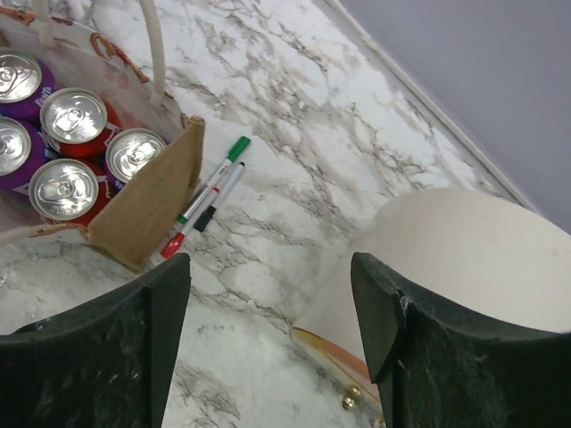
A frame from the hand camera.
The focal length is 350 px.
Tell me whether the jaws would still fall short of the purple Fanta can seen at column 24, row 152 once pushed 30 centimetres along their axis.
No

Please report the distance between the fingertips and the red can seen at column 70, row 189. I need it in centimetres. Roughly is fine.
24 centimetres away.

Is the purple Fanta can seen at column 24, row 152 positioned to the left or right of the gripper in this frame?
Easy: left.

